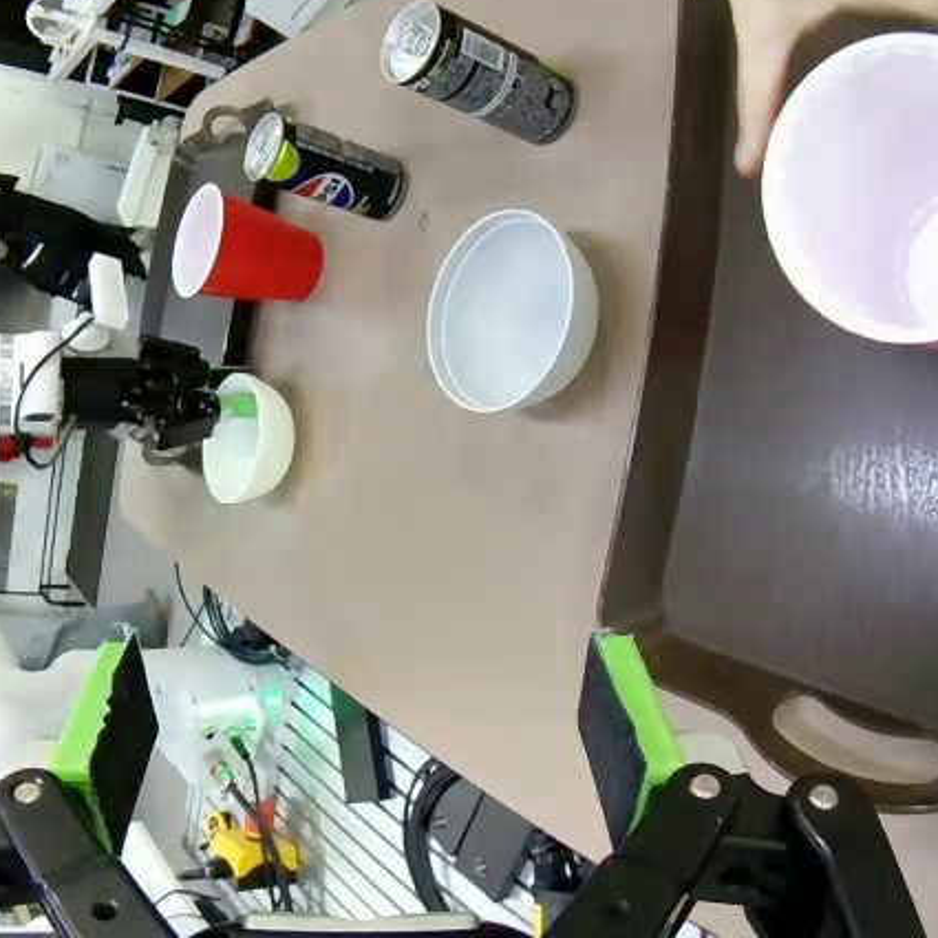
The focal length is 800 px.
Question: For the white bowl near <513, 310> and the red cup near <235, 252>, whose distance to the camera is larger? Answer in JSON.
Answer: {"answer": "red cup"}

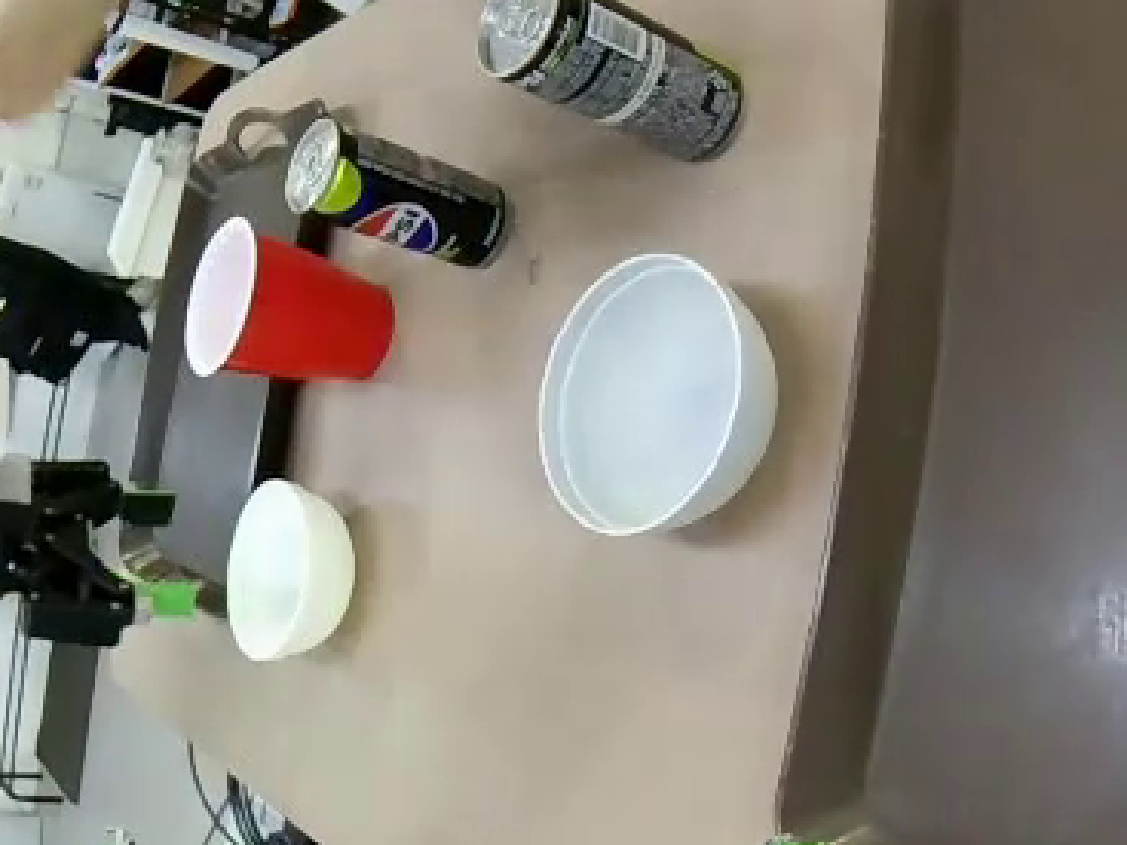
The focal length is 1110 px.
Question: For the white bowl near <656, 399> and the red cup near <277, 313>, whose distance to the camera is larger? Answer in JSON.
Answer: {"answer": "red cup"}

